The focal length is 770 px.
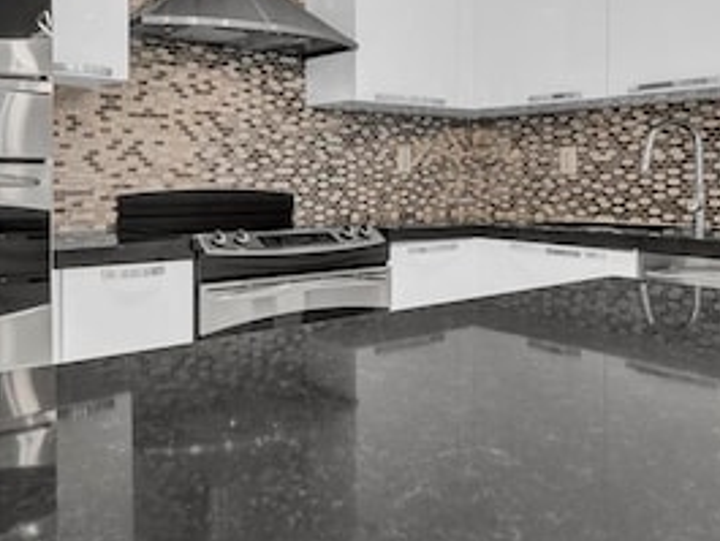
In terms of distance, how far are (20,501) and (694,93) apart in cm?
322

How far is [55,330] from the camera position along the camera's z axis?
233 cm

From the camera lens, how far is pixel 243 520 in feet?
1.59

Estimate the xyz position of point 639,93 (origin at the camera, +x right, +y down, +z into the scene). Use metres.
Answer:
(1.18, -0.76, 3.22)

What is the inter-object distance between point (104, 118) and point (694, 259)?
91.8 inches

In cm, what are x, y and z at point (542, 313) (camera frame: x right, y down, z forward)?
(27, 6, 116)

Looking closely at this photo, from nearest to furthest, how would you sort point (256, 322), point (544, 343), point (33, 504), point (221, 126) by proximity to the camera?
point (33, 504)
point (544, 343)
point (256, 322)
point (221, 126)

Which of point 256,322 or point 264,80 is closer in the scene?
point 256,322

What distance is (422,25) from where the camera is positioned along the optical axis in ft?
12.0

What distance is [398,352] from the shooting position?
91 cm

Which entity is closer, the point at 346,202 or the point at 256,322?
the point at 256,322

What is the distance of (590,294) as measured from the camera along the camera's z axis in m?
1.33

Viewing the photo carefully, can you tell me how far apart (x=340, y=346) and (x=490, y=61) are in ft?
10.4

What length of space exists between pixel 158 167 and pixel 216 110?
1.26ft

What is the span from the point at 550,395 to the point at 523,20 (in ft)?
10.6

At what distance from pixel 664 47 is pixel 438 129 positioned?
1.40 meters

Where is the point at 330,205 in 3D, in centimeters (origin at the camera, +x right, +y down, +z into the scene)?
(-15, -34, 379)

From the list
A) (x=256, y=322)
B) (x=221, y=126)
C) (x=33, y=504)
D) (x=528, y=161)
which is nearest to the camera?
(x=33, y=504)

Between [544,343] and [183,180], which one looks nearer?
[544,343]

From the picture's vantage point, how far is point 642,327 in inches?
41.7

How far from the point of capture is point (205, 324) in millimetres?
2666

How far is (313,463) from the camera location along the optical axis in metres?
0.58

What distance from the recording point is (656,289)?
1.41 meters
